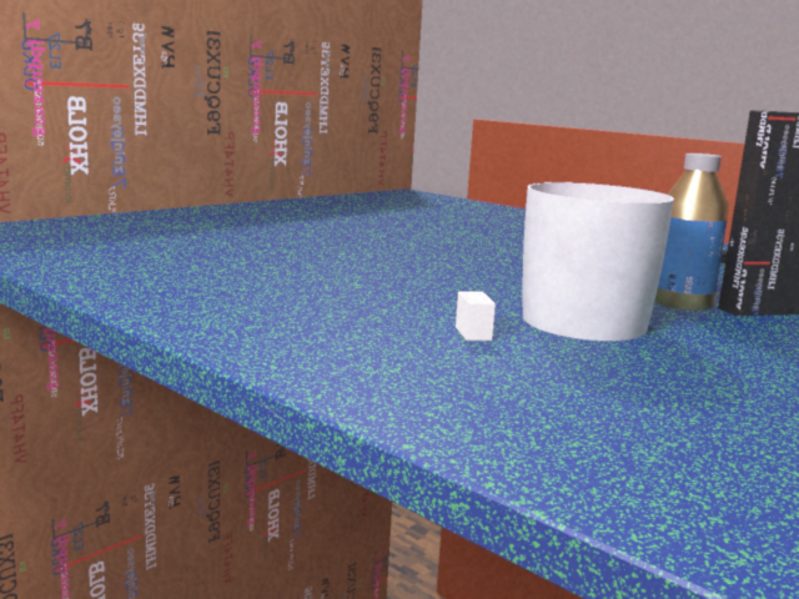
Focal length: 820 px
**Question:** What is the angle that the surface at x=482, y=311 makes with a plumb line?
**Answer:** 0 degrees

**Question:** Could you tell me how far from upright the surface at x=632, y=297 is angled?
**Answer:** 4 degrees

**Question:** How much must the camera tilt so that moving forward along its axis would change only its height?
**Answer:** 75 degrees

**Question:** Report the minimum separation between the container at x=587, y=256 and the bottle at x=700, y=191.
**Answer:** 56 millimetres

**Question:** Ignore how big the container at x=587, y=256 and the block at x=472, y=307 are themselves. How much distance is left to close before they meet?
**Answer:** 43 millimetres

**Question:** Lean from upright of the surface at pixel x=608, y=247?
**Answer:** 2 degrees

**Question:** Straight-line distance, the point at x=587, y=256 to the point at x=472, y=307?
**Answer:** 95 millimetres

